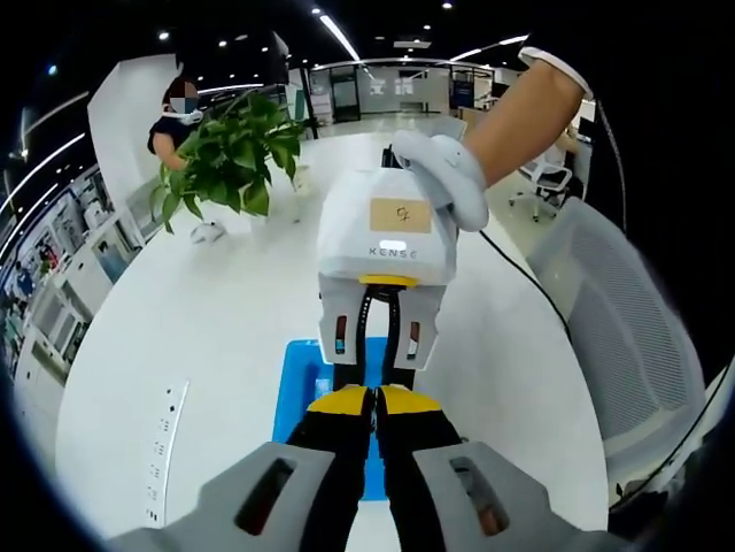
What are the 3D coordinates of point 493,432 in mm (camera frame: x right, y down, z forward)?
(134, 173, 202)

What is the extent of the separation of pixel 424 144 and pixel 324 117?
20.944ft

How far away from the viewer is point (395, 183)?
108 millimetres

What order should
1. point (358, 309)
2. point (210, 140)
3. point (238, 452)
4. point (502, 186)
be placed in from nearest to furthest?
point (358, 309) → point (238, 452) → point (210, 140) → point (502, 186)

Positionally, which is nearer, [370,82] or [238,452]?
[238,452]

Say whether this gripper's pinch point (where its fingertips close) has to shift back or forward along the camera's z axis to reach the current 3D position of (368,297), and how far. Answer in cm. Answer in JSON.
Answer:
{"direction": "forward", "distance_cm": 4.7}

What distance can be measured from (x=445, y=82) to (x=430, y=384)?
20.597 feet

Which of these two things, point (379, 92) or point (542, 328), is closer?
point (542, 328)

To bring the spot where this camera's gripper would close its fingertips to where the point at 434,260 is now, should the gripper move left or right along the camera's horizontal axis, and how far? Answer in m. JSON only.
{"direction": "right", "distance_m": 0.023}

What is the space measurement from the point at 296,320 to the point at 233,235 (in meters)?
0.373

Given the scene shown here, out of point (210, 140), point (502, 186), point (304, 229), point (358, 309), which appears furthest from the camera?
point (502, 186)

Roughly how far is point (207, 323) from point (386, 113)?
6099 millimetres

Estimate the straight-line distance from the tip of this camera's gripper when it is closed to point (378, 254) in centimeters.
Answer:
6.9

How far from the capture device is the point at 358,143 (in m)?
1.170

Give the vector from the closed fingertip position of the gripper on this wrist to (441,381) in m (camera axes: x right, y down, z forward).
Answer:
(0.079, 0.066, 0.145)

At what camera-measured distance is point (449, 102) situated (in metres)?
4.483

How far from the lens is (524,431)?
0.634ft

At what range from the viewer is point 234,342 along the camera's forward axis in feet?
1.046

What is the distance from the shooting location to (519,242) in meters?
1.595

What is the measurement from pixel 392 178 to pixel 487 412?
0.261 metres

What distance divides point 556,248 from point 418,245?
0.390 meters

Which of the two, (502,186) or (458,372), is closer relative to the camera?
(458,372)

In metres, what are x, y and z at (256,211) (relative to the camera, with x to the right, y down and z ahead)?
(-0.241, -0.136, 0.454)

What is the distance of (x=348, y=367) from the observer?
16.0cm

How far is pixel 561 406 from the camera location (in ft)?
0.660

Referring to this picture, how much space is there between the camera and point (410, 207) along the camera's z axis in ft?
0.339

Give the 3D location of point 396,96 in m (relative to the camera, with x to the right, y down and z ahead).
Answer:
(0.584, -4.249, 4.562)
